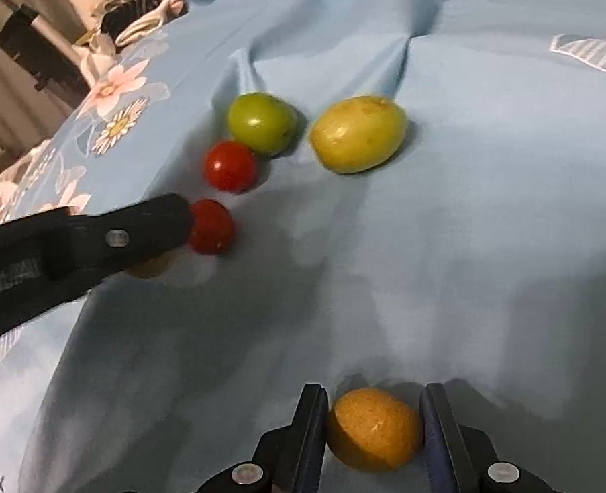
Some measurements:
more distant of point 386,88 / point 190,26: point 190,26
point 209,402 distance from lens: 6.0 in
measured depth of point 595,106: 6.0 in
